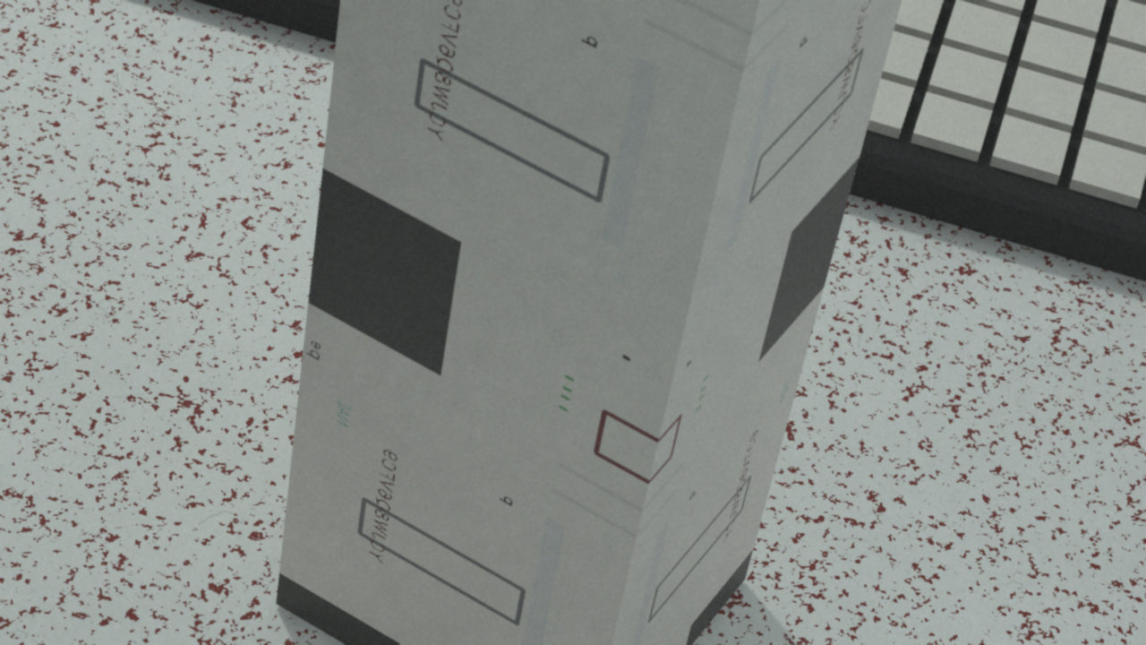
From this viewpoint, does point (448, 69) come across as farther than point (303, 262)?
No

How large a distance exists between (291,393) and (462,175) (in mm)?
152

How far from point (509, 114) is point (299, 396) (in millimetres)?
94

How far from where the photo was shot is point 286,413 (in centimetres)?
64.2

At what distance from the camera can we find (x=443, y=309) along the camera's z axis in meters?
0.53

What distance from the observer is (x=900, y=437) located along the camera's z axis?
2.170 feet

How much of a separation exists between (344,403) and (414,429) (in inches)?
0.60

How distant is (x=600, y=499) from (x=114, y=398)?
0.480 feet

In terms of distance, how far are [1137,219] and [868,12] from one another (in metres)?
0.21

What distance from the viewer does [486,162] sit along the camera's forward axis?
19.70 inches

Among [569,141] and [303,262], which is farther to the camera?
[303,262]

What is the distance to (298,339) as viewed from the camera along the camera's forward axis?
65.7 centimetres

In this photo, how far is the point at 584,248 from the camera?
0.50m

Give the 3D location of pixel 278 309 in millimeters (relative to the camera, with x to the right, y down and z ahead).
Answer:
(-64, -3, 663)

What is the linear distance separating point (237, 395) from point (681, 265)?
179mm

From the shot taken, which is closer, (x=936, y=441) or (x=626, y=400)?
(x=626, y=400)

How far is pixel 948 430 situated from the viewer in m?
0.67

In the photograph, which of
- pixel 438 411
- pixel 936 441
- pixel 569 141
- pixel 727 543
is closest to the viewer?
pixel 569 141

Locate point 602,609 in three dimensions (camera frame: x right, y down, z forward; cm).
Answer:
(0.5, 5.2, 54.9)

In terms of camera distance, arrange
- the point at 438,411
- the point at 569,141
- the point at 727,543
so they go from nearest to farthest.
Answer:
the point at 569,141, the point at 438,411, the point at 727,543

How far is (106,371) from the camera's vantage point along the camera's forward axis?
64.3 centimetres

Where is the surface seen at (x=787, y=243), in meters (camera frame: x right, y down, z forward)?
(0.037, -0.014, 0.529)

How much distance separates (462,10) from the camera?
0.48 m
